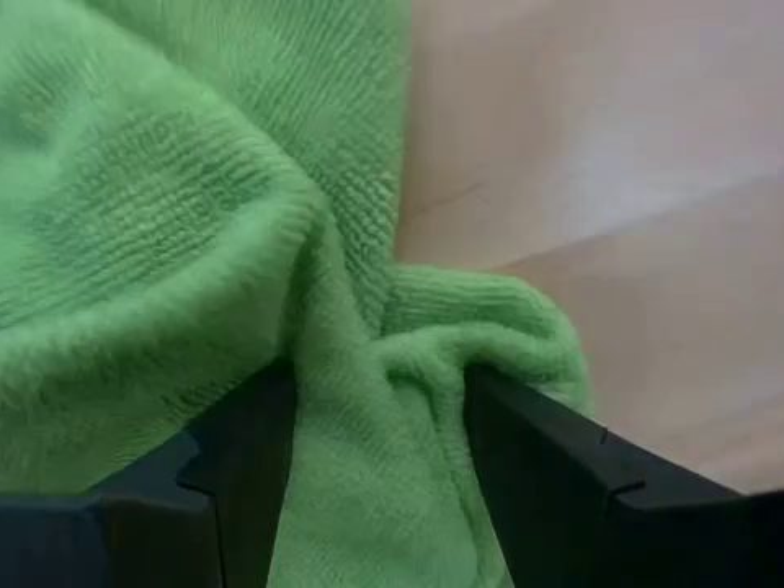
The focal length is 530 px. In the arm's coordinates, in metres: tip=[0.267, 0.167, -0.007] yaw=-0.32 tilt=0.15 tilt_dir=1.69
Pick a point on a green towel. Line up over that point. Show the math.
Green towel: pixel (102, 227)
Going straight down, the gripper lands at: (385, 391)
Error right in the image ≈ -0.048 m
Error up in the image ≈ 0.035 m
Image right, in the arm's axes = (cos(yaw), sin(yaw)) = (cos(-0.32), sin(-0.32)) = (0.949, -0.315)
Image up, in the arm's axes = (-sin(yaw), cos(yaw)) = (0.315, 0.949)
Move = error right × image right + error up × image up = -0.048 × (0.949, -0.315) + 0.035 × (0.315, 0.949) = (-0.035, 0.048) m
New position = tip + move = (0.267, 0.167) + (-0.035, 0.048) = (0.232, 0.215) m
Distance to move = √((-0.035)² + 0.048²) = 0.059 m
Already lined up (within 0.02 m)? 0.059 ≥ 0.02, so no
